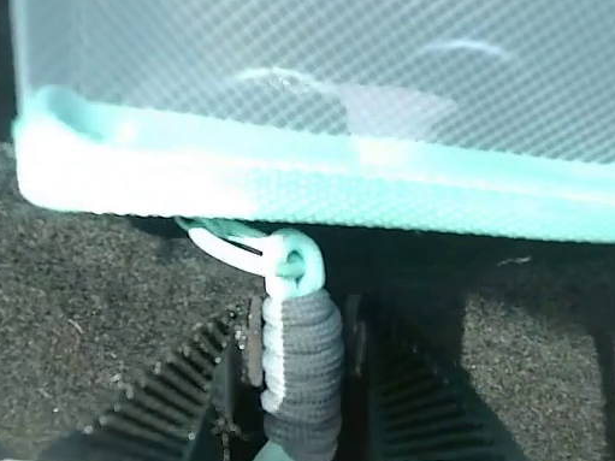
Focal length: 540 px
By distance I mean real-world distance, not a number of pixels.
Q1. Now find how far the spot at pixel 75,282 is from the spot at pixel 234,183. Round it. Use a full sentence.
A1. Measured in 3D, the distance from the spot at pixel 234,183 to the spot at pixel 75,282 is 2 inches.

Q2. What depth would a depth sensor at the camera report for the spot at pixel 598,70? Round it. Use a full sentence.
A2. The spot at pixel 598,70 appears at a camera distance of 4 inches.

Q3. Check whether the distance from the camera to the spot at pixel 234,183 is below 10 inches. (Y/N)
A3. Y

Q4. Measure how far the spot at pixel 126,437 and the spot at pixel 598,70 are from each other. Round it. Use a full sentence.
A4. The distance from the spot at pixel 126,437 to the spot at pixel 598,70 is 5 inches.

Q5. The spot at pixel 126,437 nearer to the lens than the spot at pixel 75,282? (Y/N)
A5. Y

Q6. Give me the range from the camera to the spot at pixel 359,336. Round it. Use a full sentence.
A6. Looking through the camera, the spot at pixel 359,336 is about 5 inches away.

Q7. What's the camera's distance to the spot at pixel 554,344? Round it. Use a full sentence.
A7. Along the camera's viewing axis, the spot at pixel 554,344 is 5 inches out.

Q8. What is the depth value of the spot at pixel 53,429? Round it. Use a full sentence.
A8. As far as I can tell, the spot at pixel 53,429 is 6 inches from the camera.

